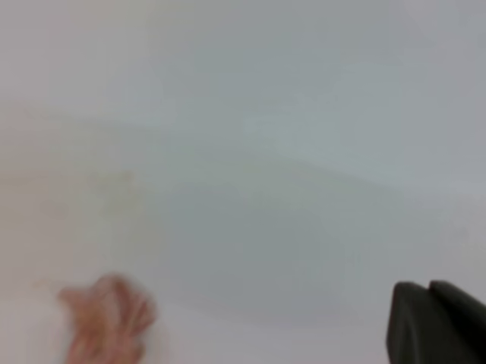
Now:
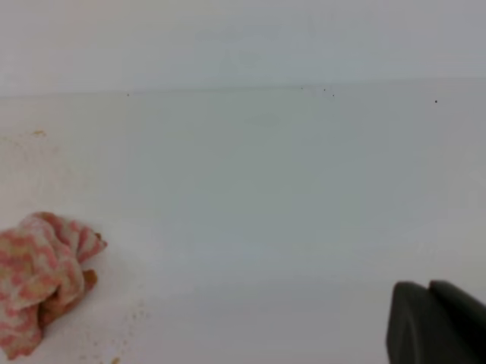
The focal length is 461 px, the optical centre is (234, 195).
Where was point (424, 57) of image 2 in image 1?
[464, 186]
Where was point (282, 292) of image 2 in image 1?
out of view
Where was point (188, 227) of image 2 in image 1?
[220, 319]
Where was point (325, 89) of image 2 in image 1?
[367, 193]
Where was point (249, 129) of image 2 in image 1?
[290, 223]
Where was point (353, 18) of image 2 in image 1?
[408, 143]
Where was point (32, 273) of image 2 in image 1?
[98, 343]
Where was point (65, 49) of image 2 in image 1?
[154, 109]
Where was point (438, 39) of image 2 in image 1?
[480, 176]
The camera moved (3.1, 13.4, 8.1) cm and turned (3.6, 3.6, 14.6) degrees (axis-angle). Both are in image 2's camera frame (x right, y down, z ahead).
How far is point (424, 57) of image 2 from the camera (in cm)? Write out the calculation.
In image 1: (464, 186)
Lens distortion: small
With the camera's turn undone = (464, 186) rotated by (-3.6, -3.6, -14.6) degrees = (423, 162)
Shift in y = 162 - 57 = 105 px
Pixels from centre = 162 - 195 = -33 px
Depth = (focal length · move down - pixels from centre · move ahead) / shift = (461 · 13.4 - (-33) · 8.1) / 105 = (6177.4 - (-267.3)) / 105 = 6444.7 / 105 = 61.4 cm
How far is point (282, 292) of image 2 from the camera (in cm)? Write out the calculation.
In image 1: out of view, so can't triangulate
Depth ≈ 33.6 cm
